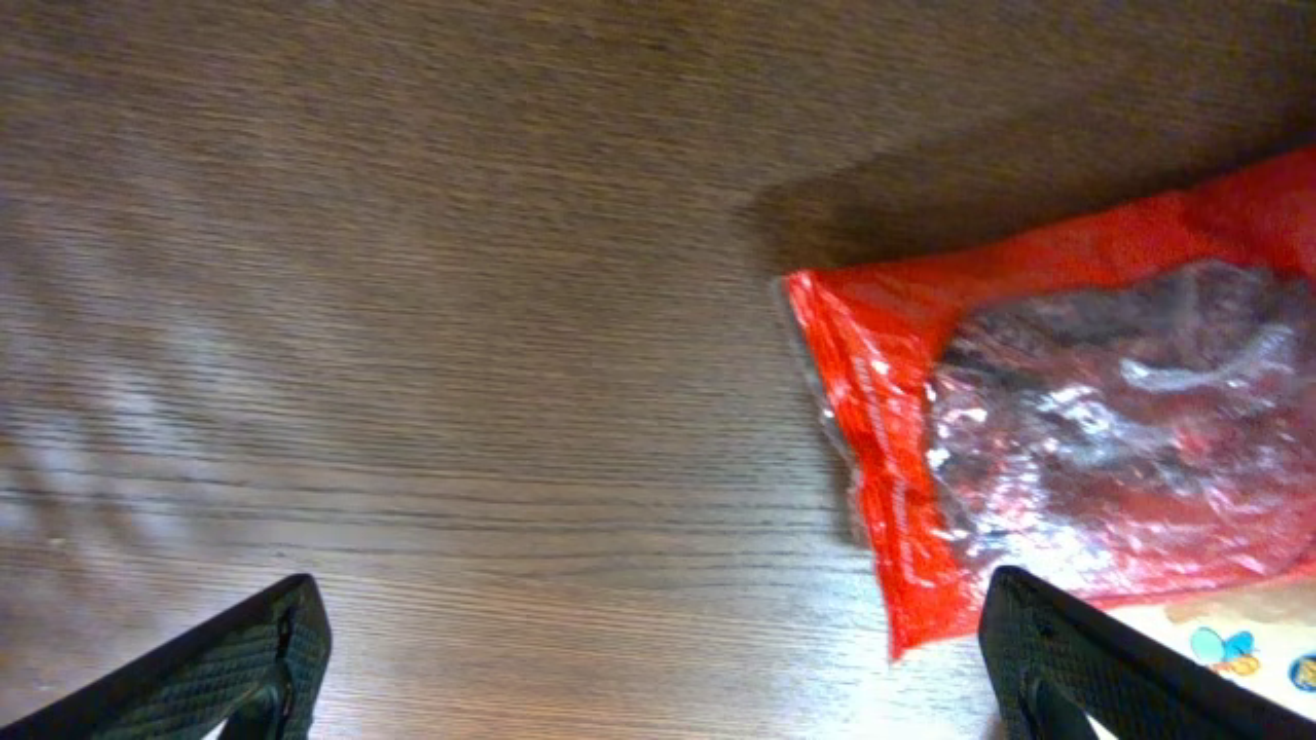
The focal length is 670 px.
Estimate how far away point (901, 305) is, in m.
0.141
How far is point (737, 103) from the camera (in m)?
0.142
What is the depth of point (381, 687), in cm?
21.6
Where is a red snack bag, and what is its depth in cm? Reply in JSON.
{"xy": [1066, 368], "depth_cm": 13.6}
